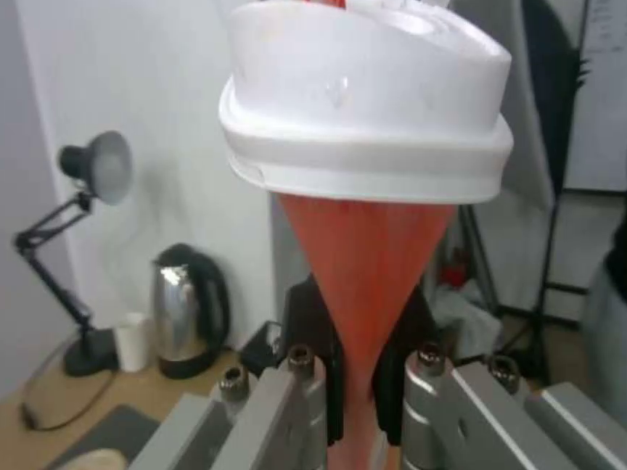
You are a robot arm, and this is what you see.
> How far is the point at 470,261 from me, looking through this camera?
246cm
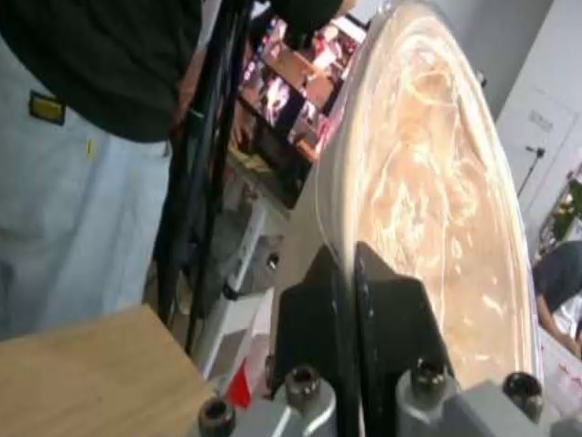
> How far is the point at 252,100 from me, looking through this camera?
138cm
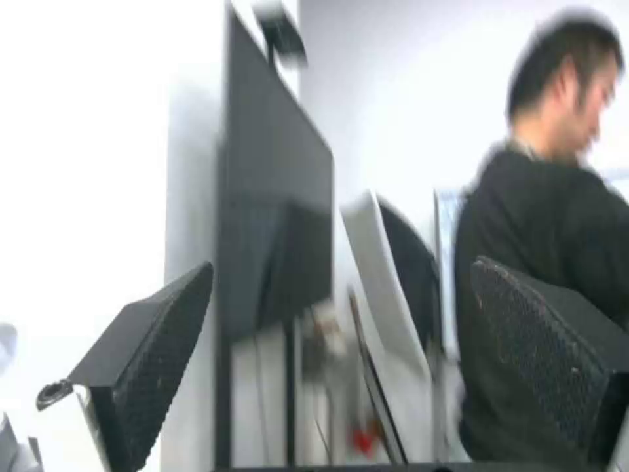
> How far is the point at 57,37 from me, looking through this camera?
91cm
